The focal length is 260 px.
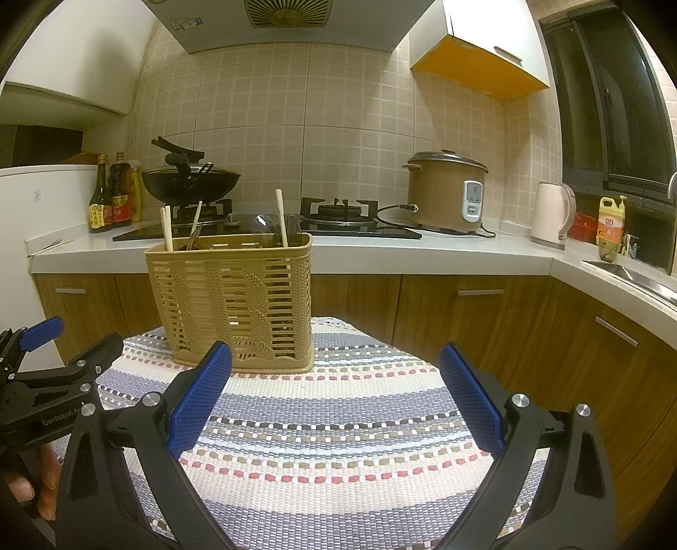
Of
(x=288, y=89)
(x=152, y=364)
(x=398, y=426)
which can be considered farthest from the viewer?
(x=288, y=89)

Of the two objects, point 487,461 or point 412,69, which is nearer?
point 487,461

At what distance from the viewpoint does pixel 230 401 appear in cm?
23.1

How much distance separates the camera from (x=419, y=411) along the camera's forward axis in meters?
0.224

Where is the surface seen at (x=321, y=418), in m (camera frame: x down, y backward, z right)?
(0.135, -0.220, -0.015)

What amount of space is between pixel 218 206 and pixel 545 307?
99.0cm

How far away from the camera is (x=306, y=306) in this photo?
10.35 inches

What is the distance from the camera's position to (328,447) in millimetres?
187

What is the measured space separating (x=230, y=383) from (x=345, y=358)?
0.142m

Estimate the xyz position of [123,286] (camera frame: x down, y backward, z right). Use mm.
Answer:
(23, -410, -447)

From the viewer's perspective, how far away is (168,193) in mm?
559

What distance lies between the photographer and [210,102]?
787 millimetres

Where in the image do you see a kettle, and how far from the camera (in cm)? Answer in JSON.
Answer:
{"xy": [552, 216], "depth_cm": 68.7}

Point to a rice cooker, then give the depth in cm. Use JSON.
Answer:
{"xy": [449, 191], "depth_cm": 68.2}

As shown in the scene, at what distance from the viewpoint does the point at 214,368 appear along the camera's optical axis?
0.293ft

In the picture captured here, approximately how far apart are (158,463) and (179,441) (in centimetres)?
1.6

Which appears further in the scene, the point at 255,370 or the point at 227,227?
the point at 227,227

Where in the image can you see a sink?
[635,275]

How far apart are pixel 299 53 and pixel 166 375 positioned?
115.5 centimetres

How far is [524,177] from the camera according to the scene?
0.903m

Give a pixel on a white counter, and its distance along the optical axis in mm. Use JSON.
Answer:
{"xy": [423, 254], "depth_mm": 457}
